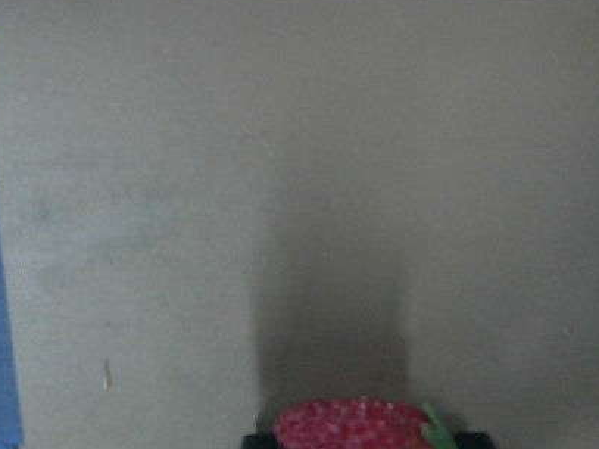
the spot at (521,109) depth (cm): 13.4
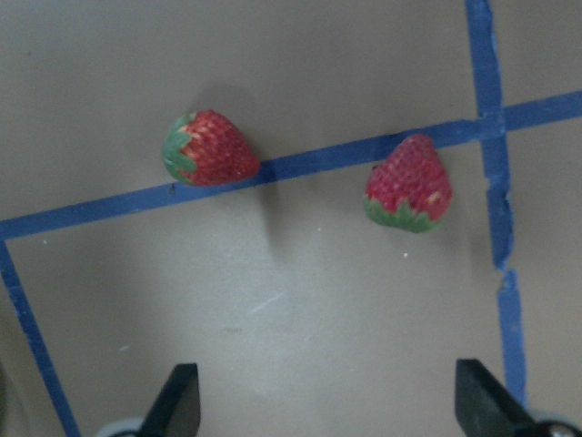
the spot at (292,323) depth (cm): 20.5
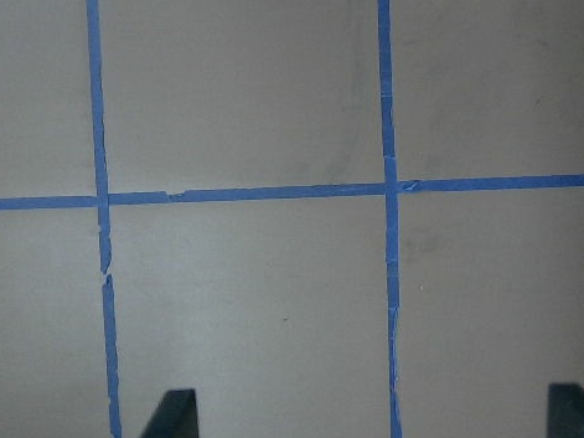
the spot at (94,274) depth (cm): 50.3
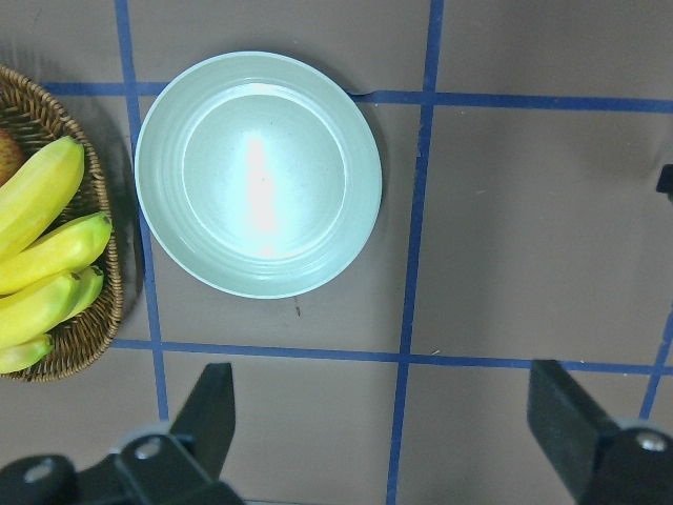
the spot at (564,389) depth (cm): 12.3
